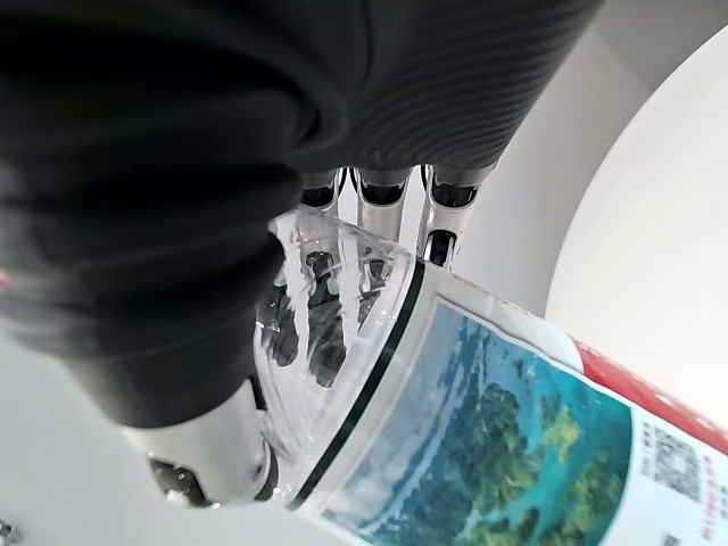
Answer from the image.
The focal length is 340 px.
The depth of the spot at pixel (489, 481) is 8.5 cm.
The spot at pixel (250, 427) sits 7.7 cm from the camera.
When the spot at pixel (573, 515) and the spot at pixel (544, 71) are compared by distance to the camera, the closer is the spot at pixel (544, 71).
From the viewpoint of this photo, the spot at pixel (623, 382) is 9.9 cm away.
